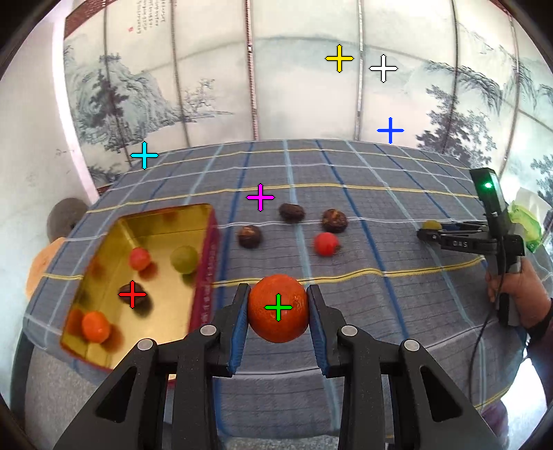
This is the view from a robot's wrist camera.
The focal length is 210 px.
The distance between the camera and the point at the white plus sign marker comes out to 0.65 m.
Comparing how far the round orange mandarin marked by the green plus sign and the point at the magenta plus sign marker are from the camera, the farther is the point at the magenta plus sign marker.
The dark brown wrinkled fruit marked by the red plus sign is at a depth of 0.20 m.
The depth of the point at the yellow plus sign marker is 0.67 m.
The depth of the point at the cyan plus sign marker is 1.15 m.
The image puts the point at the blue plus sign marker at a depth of 0.85 m.
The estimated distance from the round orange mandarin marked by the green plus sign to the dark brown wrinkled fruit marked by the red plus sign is 0.21 m.
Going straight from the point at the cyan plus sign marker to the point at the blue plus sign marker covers 1.46 m.
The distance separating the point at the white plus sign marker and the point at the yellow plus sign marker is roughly 0.21 m.
